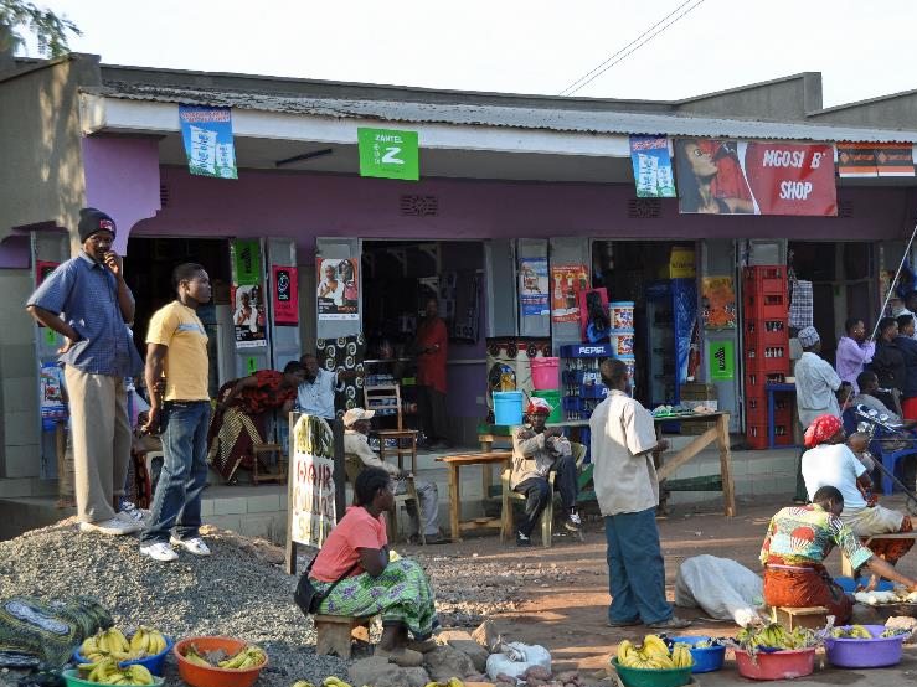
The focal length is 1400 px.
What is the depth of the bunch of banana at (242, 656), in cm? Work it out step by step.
Opposite edges: (217, 663), (266, 654)
Actual span ≈ 25.4 cm
Span in the image = √((266 − 217)² + (663 − 654)²) = 50 px
Depth = focal length × actual span ÷ span in the image = 1400 × 25.4 ÷ 50 = 711.2 cm
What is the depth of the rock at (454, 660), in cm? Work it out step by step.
Opposite edges: (423, 666), (475, 665)
Actual span ≈ 27.7 cm
Span in the image = √((475 − 423)² + (666 − 665)²) = 52 px
Depth = focal length × actual span ÷ span in the image = 1400 × 27.7 ÷ 52 = 745.8 cm
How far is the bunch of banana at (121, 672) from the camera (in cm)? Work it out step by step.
Opposite edges: (77, 671), (154, 676)
Actual span ≈ 36.4 cm
Span in the image = √((154 − 77)² + (676 − 671)²) = 77 px
Depth = focal length × actual span ÷ span in the image = 1400 × 36.4 ÷ 77 = 661.8 cm
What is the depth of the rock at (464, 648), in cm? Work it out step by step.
Opposite edges: (441, 632), (485, 667)
Actual span ≈ 31.5 cm
Span in the image = √((485 − 441)² + (667 − 632)²) = 56 px
Depth = focal length × actual span ÷ span in the image = 1400 × 31.5 ÷ 56 = 787.5 cm
